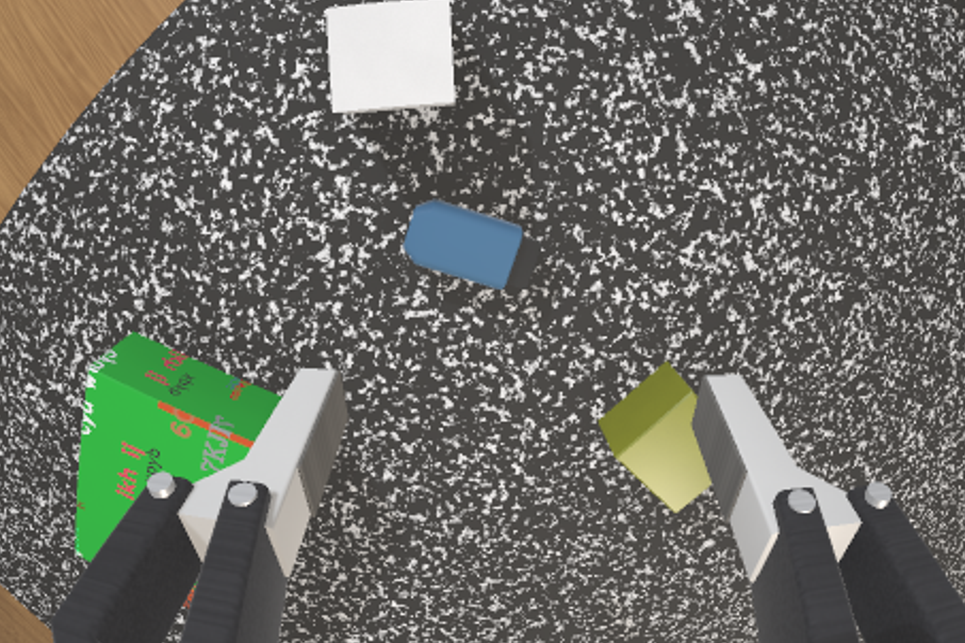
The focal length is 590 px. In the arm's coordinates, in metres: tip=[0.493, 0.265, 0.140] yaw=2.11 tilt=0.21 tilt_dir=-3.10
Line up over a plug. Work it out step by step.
Plug: pixel (471, 245)
Going straight down, the gripper lands at: (488, 269)
Gap right in the image ≈ -0.006 m
Gap up in the image ≈ 0.009 m
Image right, in the arm's axes = (cos(yaw), sin(yaw)) = (cos(2.11), sin(2.11)) = (-0.513, 0.858)
Image up, in the arm's axes = (-sin(yaw), cos(yaw)) = (-0.858, -0.513)
Move = gap right × image right + gap up × image up = -0.006 × (-0.513, 0.858) + 0.009 × (-0.858, -0.513) = (-0.005, -0.010) m
Target = tip + move = (0.493, 0.265) + (-0.005, -0.010) = (0.488, 0.255) m
Distance to move = √((-0.005)² + (-0.010)²) = 0.011 m
Lined up before the move (within 0.02 m)? 0.011 < 0.02, so yes
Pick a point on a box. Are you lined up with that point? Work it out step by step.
Box: pixel (156, 429)
Going straight down, the gripper lands at: (488, 269)
Gap right in the image ≈ -0.129 m
Gap up in the image ≈ -0.052 m
Image right, in the arm's axes = (cos(yaw), sin(yaw)) = (cos(2.11), sin(2.11)) = (-0.513, 0.858)
Image up, in the arm's axes = (-sin(yaw), cos(yaw)) = (-0.858, -0.513)
Move = gap right × image right + gap up × image up = -0.129 × (-0.513, 0.858) + (-0.052) × (-0.858, -0.513) = (0.111, -0.084) m
Target = tip + move = (0.493, 0.265) + (0.111, -0.084) = (0.604, 0.181) m
Distance to move = √(0.111² + (-0.084)²) = 0.139 m
Lined up (within 0.02 m)? 0.139 ≥ 0.02, so no
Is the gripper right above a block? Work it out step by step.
Block: pixel (390, 56)
Going straight down, the gripper lands at: (488, 269)
Gap right in the image ≈ -0.032 m
Gap up in the image ≈ 0.075 m
Image right, in the arm's axes = (cos(yaw), sin(yaw)) = (cos(2.11), sin(2.11)) = (-0.513, 0.858)
Image up, in the arm's axes = (-sin(yaw), cos(yaw)) = (-0.858, -0.513)
Move = gap right × image right + gap up × image up = -0.032 × (-0.513, 0.858) + 0.075 × (-0.858, -0.513) = (-0.048, -0.066) m
Target = tip + move = (0.493, 0.265) + (-0.048, -0.066) = (0.445, 0.199) m
Distance to move = √((-0.048)² + (-0.066)²) = 0.082 m
Lined up (within 0.02 m)? 0.082 ≥ 0.02, so no
